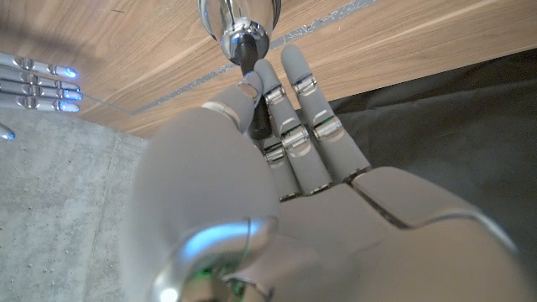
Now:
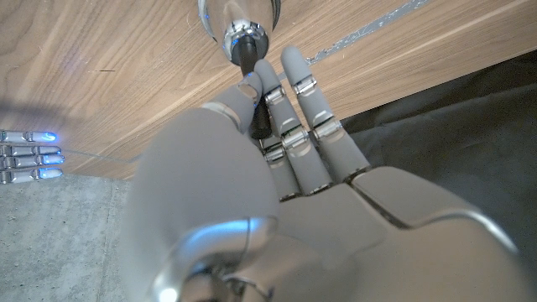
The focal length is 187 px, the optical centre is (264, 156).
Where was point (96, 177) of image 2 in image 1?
[100, 126]
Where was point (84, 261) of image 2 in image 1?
[85, 199]
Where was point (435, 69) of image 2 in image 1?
[429, 56]
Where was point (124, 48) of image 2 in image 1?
out of view
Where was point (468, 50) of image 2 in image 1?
[461, 40]
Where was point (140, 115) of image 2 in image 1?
[145, 63]
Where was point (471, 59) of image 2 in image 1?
[464, 50]
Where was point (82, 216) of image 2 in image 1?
[86, 159]
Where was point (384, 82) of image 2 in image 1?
[379, 64]
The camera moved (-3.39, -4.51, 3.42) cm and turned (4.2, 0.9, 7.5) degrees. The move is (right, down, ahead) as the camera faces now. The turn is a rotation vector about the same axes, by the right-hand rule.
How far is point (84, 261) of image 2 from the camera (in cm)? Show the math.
Same point in image 1: (85, 199)
Lens distortion: small, but non-square pixels can throw off triangulation
Estimated depth ≈ 65.0 cm
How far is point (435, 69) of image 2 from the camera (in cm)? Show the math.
Same point in image 1: (429, 56)
Lens distortion: small, but non-square pixels can throw off triangulation
Estimated depth ≈ 38.7 cm
